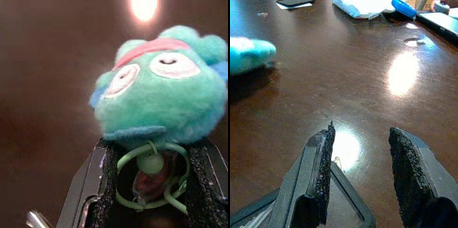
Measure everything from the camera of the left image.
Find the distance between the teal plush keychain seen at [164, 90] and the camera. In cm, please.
The range from the camera to the teal plush keychain seen at [164, 90] is 7.7 cm.

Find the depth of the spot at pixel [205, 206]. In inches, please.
The range from the camera to the spot at pixel [205, 206] is 2.5 in.

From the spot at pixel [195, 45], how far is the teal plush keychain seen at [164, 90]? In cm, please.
Measured in 3D, the distance from the spot at pixel [195, 45] to the teal plush keychain seen at [164, 90] is 4.9 cm.

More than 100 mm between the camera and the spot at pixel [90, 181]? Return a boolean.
false

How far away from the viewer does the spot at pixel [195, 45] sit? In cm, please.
The distance between the lens and the spot at pixel [195, 45] is 10.7 cm.

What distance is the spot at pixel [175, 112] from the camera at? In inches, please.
Measured from the camera, the spot at pixel [175, 112] is 3.0 in away.

